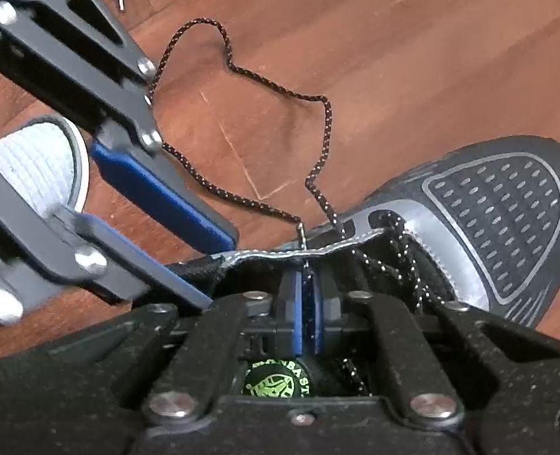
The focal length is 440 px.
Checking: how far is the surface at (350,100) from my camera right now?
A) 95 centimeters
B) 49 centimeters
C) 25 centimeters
C
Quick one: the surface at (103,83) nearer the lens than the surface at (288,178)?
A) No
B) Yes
B
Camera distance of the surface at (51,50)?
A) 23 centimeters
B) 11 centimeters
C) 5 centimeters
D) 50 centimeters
B
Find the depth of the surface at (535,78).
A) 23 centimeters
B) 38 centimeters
A
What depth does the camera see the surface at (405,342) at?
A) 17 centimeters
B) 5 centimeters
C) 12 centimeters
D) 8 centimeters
D
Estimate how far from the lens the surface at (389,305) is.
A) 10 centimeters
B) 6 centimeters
A
